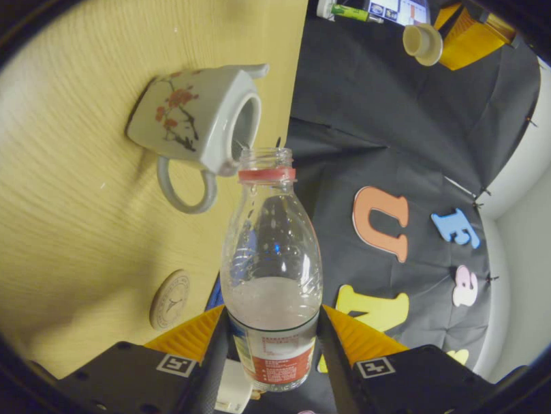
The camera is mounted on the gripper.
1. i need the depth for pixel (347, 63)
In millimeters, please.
782 millimeters
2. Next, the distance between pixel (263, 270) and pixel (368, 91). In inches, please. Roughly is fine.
45 inches
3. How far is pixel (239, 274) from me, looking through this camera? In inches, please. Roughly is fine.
4 inches
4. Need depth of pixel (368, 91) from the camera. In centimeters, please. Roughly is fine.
88 centimeters
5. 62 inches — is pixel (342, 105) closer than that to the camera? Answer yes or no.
yes
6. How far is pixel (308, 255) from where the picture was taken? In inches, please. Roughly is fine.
5 inches
